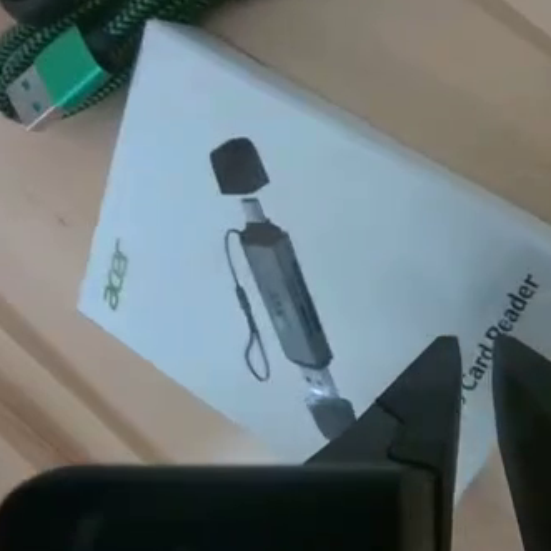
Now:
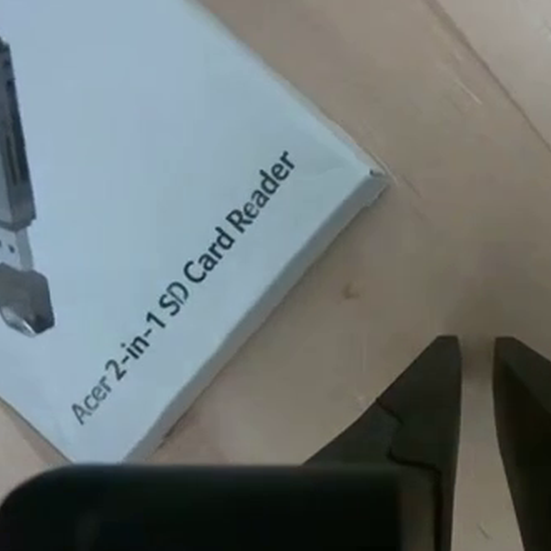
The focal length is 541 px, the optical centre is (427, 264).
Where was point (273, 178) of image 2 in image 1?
[521, 298]
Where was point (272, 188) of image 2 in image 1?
[521, 306]
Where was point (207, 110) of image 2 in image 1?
[454, 252]
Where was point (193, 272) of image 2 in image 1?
[468, 381]
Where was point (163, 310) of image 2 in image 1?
hidden
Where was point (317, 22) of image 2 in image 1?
[521, 147]
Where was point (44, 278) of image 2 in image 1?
[348, 402]
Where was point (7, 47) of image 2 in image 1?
[286, 234]
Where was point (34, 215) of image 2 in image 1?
[331, 356]
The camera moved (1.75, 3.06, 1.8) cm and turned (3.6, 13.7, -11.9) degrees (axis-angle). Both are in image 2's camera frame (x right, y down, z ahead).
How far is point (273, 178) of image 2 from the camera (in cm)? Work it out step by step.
Same point in image 1: (521, 298)
Lens distortion: small
With the camera's turn undone = (521, 298) rotated by (-3.6, -13.7, 11.9) degrees = (379, 337)
Disparity in y = 337 − 178 = 159 px
Pixels from centre = 337 − 264 = 73 px
Depth = (focal length × move down − pixels from centre × move ahead) ÷ disparity = (541 × 3.06 − 73 × 1.8) ÷ 159 = (1655.46 − 131.4) ÷ 159 = 1524.06 ÷ 159 = 9.6 cm
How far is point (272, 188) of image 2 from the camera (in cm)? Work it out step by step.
Same point in image 1: (521, 306)
Lens distortion: small
With the camera's turn undone = (521, 306) rotated by (-3.6, -13.7, 11.9) degrees = (378, 345)
Disparity in y = 345 − 188 = 157 px
Pixels from centre = 345 − 264 = 81 px
Depth = (focal length × move down − pixels from centre × move ahead) ÷ disparity = (541 × 3.06 − 81 × 1.8) ÷ 157 = (1655.46 − 145.8) ÷ 157 = 1509.66 ÷ 157 = 9.6 cm
